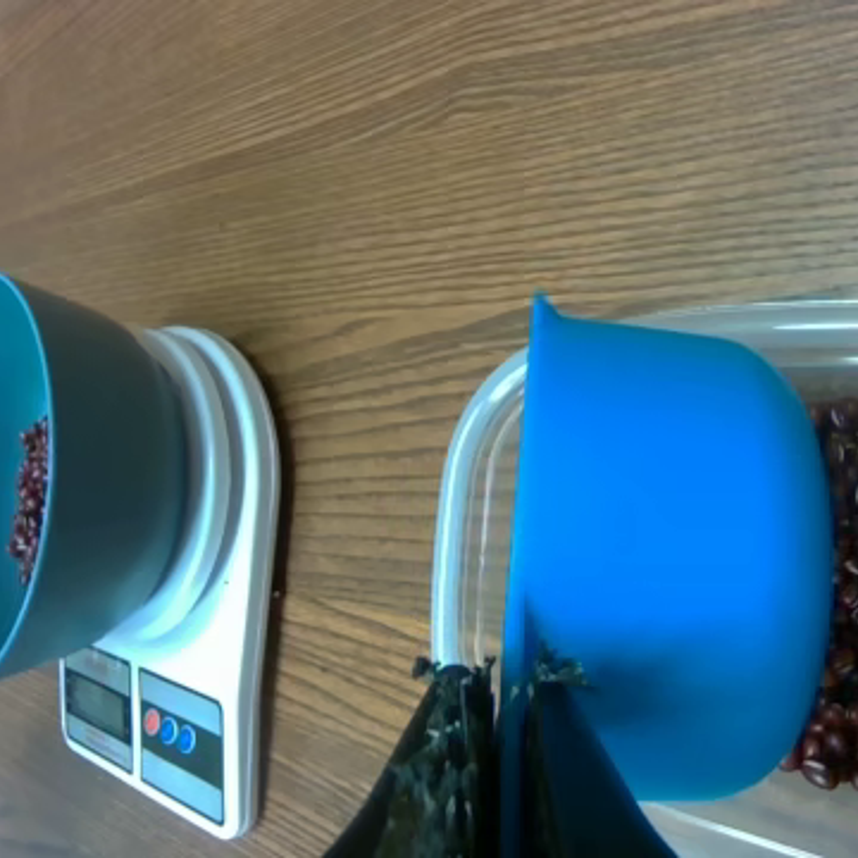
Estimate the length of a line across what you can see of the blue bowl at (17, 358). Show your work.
True size ~ 13.7 cm
Opposite edges: (33, 289), (33, 666)
Apparent size = 666 - 289 = 377 px
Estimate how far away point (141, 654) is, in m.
0.361
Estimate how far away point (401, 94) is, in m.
0.328
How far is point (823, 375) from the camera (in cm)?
16.4
